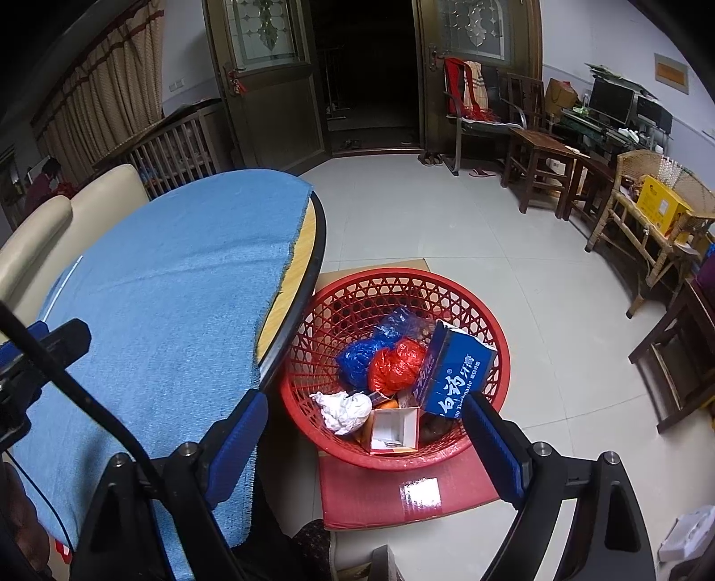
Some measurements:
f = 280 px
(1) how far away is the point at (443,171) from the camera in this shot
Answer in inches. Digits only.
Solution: 75
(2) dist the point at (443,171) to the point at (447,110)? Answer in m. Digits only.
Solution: 0.61
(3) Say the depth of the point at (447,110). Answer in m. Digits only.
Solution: 1.77
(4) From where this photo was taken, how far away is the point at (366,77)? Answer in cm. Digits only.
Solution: 263
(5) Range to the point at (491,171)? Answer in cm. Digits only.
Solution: 190
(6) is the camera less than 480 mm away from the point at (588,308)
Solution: nope
